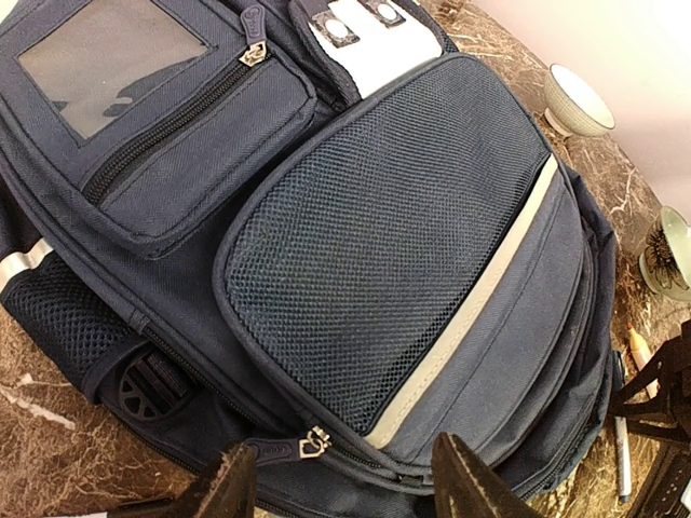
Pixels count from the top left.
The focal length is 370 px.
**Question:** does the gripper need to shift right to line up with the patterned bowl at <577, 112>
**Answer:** Yes.

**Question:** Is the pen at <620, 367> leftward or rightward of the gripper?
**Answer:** right

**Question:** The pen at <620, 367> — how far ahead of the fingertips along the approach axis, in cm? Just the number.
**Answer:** 13.5

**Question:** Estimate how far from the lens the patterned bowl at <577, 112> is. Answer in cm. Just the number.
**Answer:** 34.1

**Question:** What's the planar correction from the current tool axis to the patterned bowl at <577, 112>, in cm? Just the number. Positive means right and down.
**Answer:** [27.3, -10.4]

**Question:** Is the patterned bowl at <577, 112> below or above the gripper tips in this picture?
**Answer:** Above.

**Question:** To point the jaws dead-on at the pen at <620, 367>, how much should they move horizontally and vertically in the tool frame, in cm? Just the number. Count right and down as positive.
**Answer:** [25.4, 10.6]

